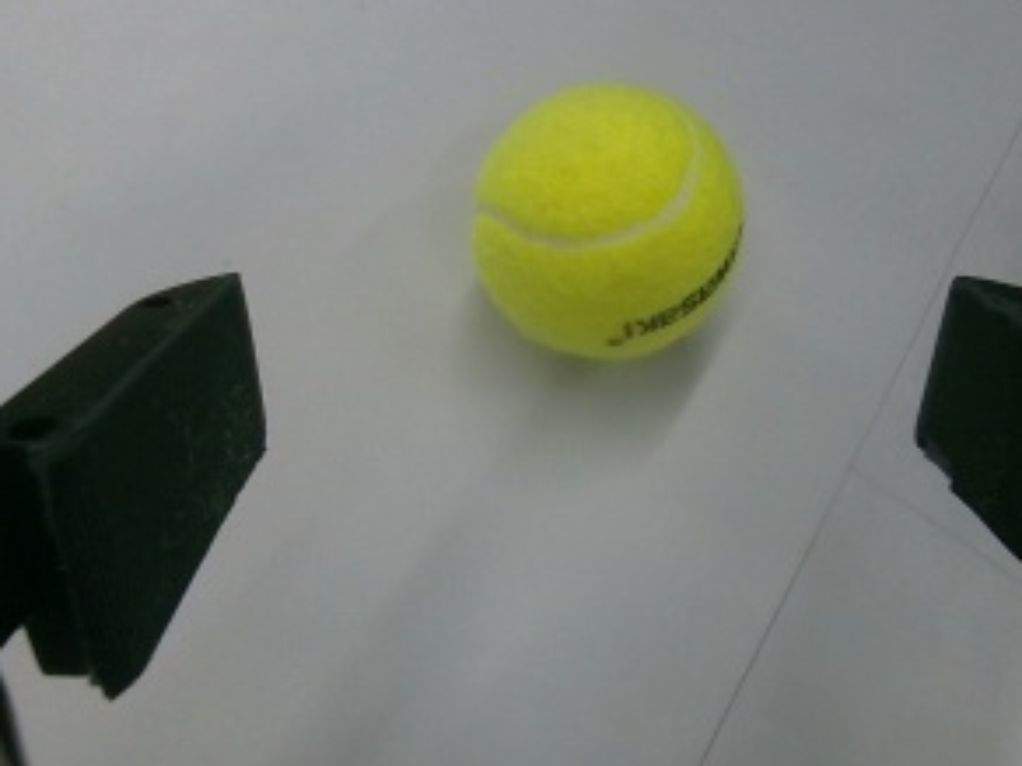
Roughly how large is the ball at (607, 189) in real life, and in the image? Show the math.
Real size ≈ 6.2 cm
Edge pixels: (607, 85), (607, 358)
Size in the image = 358 - 85 = 273 px
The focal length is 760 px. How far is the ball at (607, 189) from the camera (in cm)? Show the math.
Depth = focal length * real size / size in the image = 760 * 6.2 / 273 = 17.3 cm
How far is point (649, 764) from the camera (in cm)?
16.5
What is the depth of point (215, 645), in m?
0.163
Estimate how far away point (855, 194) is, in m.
0.255
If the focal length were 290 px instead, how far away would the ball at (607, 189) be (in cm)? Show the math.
Depth = focal length * real size / size in the image = 290 * 6.2 / 273 = 6.6 cm
